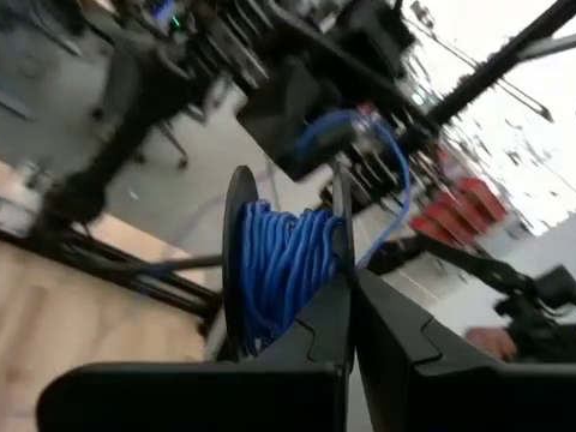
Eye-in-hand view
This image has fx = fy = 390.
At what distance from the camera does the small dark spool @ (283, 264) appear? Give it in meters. 0.113 meters from the camera.
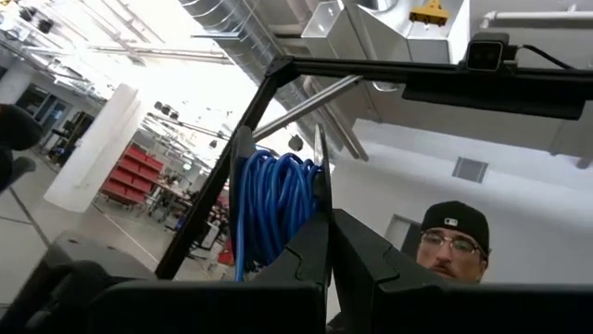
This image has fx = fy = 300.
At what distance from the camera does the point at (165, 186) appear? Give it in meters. 5.135 meters from the camera.
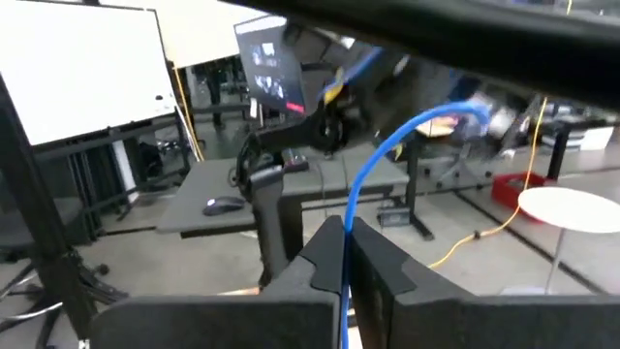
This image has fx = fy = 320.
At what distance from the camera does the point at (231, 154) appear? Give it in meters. 3.343 meters from the camera.
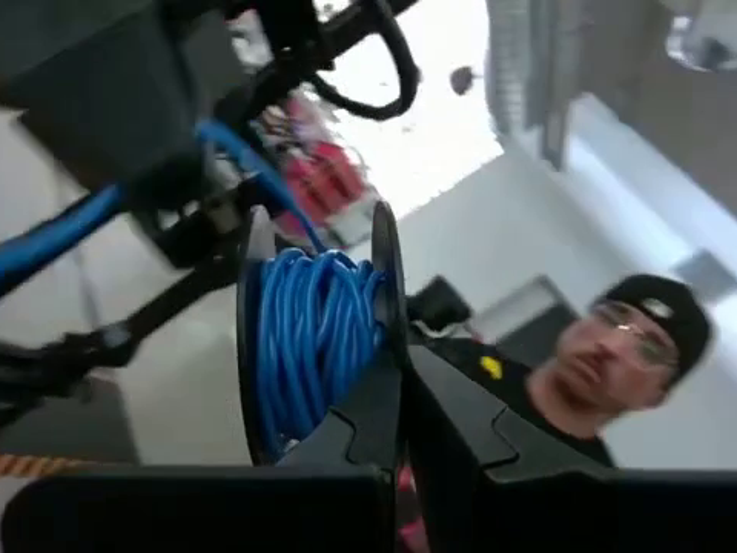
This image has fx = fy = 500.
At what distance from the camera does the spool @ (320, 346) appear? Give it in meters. 0.114 meters from the camera.
